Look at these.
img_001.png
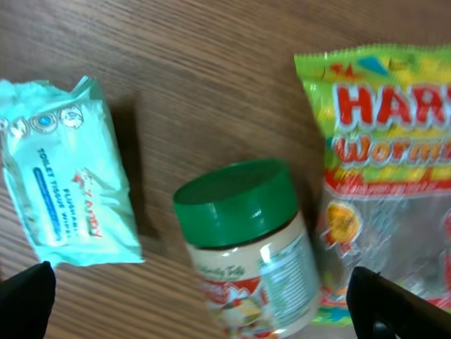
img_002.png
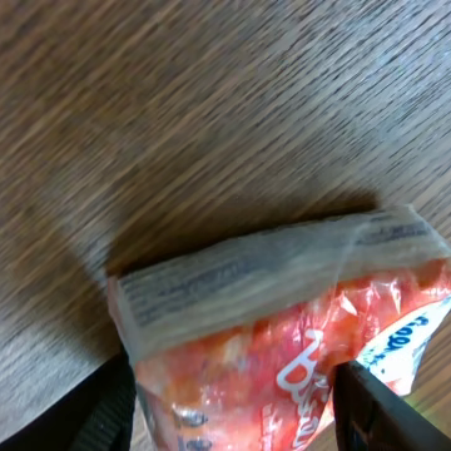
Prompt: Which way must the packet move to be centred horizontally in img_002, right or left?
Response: left

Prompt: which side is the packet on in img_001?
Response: left

